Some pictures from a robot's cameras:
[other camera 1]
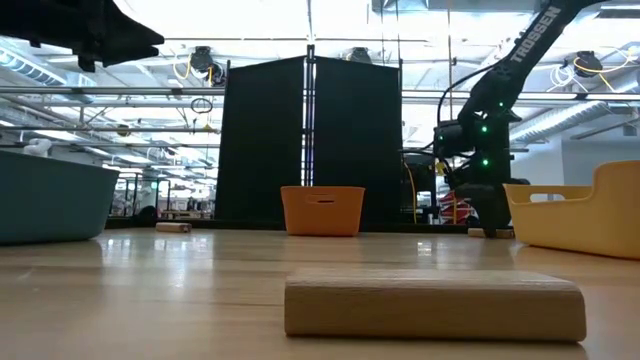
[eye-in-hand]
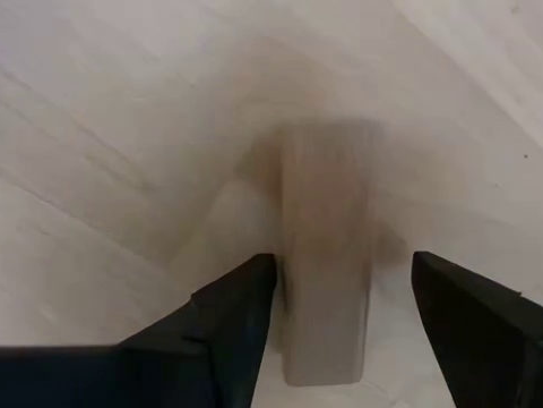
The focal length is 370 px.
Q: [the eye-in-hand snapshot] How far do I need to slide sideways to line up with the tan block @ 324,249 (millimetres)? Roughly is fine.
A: left 6mm
